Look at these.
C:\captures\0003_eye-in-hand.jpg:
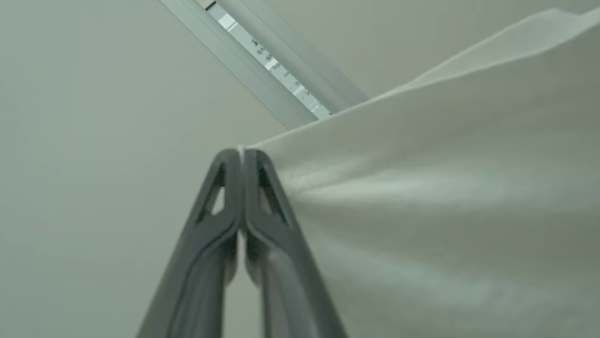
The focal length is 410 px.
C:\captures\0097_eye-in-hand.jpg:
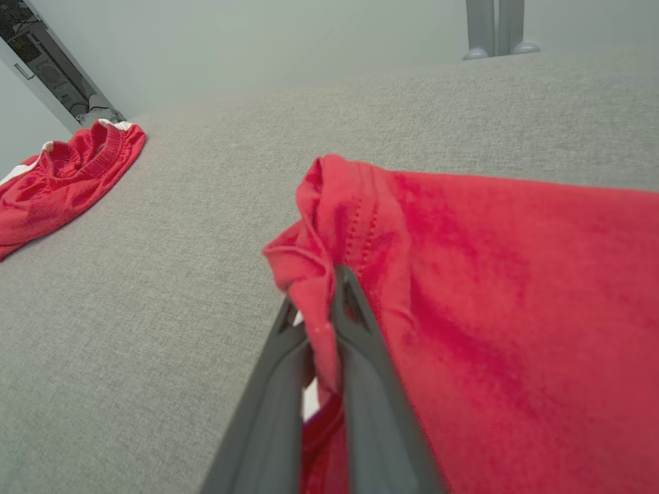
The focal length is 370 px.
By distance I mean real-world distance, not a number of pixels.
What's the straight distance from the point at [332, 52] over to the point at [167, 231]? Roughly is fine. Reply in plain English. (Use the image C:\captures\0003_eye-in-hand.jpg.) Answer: Close to 26 cm.
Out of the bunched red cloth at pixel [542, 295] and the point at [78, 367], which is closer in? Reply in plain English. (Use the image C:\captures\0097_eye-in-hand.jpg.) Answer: Looks like the bunched red cloth at pixel [542, 295].
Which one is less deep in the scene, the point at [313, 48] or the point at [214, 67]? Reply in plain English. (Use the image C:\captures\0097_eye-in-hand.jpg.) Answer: The closer one is the point at [313, 48].
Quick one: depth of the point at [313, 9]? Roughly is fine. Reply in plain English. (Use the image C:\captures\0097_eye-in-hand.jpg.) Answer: About 62 cm.
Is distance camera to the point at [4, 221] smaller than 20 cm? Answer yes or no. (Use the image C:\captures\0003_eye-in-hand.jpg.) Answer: no
